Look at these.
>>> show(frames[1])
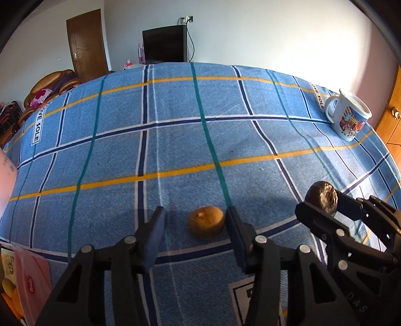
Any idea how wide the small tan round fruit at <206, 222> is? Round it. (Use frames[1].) ~3 centimeters
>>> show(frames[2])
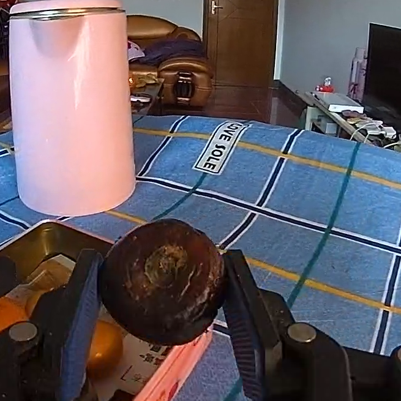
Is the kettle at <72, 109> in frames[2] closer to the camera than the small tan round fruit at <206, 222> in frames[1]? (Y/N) N
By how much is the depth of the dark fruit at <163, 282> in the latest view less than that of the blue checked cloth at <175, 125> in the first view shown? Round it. 9 centimeters
